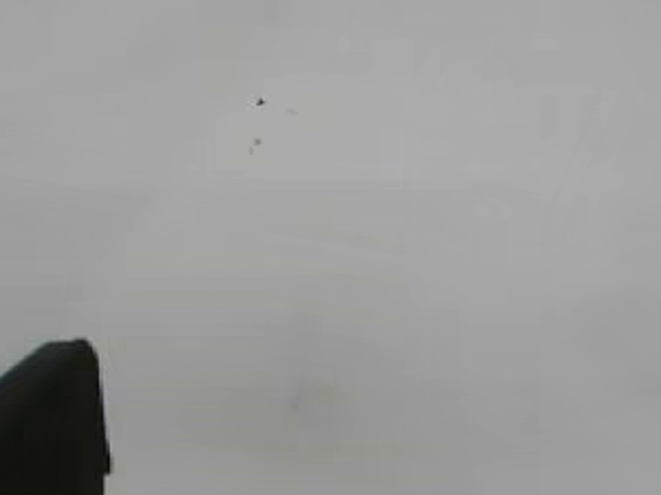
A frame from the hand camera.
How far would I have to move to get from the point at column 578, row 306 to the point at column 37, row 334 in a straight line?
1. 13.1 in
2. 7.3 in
2. 7.3 in
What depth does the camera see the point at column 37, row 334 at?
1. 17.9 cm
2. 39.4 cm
2. 39.4 cm
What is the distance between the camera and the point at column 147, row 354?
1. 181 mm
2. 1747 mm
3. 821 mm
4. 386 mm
4. 386 mm
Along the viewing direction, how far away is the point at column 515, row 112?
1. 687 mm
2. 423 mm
2. 423 mm
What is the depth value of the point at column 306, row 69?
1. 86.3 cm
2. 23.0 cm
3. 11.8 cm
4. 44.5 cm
4. 44.5 cm
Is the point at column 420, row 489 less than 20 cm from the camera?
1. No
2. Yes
1. No
